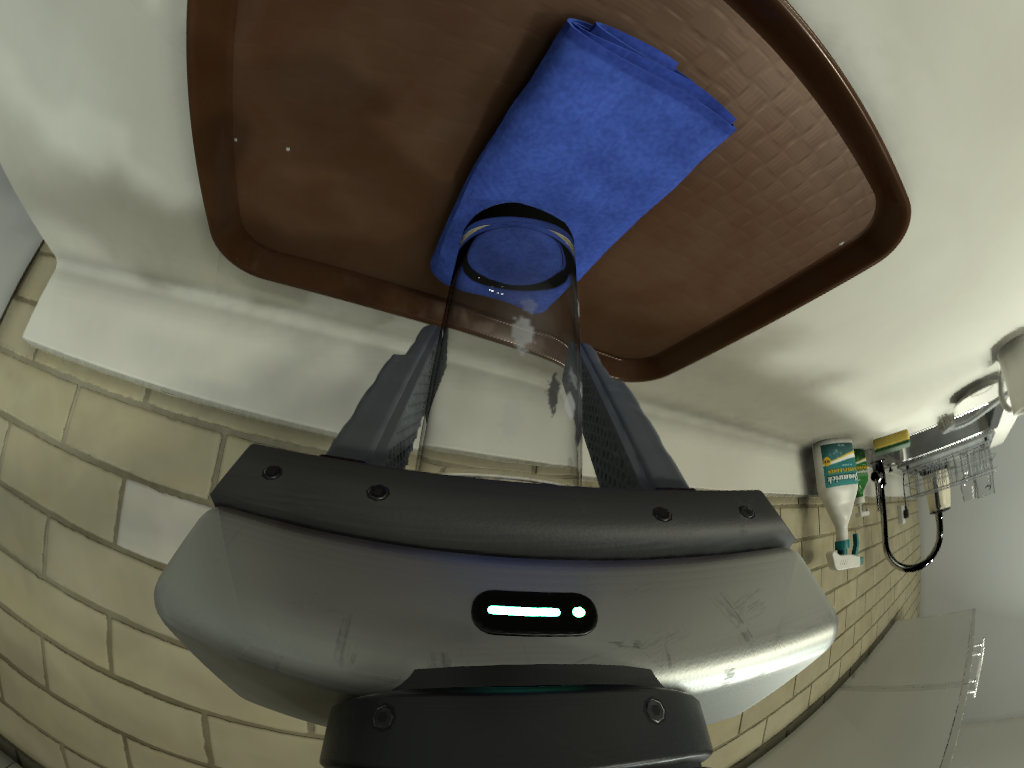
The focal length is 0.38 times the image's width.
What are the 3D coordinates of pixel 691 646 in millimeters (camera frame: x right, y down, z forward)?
(28, 40, 45)

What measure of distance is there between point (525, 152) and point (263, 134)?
5.82 inches

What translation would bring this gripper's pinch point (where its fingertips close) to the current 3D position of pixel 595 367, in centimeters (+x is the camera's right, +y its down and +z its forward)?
(4.1, 0.8, -3.4)

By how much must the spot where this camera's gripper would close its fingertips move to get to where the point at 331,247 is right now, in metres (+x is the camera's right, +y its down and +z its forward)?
(-0.125, -0.081, 0.034)

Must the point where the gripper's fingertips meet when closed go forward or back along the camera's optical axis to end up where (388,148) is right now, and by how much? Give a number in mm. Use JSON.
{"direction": "back", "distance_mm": 37}

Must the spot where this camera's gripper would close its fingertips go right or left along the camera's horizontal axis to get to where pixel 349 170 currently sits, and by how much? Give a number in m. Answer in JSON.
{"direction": "left", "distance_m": 0.089}

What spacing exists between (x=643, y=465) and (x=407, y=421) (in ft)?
0.248

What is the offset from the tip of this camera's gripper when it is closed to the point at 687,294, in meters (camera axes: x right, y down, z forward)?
(0.135, -0.052, 0.058)

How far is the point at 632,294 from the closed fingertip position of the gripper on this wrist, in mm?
125

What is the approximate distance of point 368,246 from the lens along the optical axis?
24.2 centimetres

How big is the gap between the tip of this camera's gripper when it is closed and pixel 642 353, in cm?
19.4

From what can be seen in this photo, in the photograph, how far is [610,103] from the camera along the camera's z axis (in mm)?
126

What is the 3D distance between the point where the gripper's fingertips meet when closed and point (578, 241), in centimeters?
8.0

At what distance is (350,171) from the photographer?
0.600 ft

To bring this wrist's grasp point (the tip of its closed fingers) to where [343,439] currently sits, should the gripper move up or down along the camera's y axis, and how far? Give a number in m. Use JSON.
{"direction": "down", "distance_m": 0.031}

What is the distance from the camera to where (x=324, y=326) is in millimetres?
341

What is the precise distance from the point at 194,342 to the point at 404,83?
0.308 m

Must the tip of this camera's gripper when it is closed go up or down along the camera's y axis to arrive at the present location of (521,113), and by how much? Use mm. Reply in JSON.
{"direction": "up", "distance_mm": 99}

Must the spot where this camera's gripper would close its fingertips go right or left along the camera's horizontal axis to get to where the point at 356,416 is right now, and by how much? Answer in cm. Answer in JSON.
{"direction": "left", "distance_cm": 4.5}

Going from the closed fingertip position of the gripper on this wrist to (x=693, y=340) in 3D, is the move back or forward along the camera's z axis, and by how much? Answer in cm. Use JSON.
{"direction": "forward", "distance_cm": 10.9}
